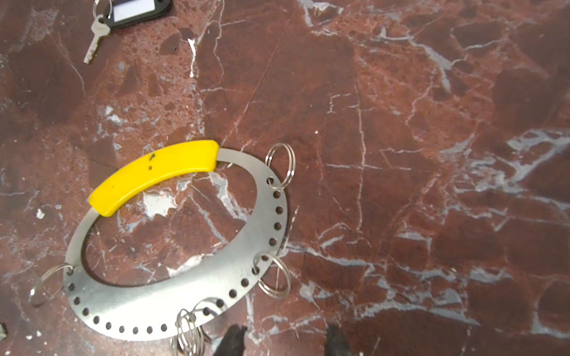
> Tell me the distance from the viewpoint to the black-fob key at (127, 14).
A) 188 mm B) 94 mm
A
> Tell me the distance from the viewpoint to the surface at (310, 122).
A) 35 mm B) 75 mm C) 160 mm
C
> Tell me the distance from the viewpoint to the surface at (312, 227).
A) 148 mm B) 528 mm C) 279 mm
A
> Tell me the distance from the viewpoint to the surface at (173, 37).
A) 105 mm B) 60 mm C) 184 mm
C
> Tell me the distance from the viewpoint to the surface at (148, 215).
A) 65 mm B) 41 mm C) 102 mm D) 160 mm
D
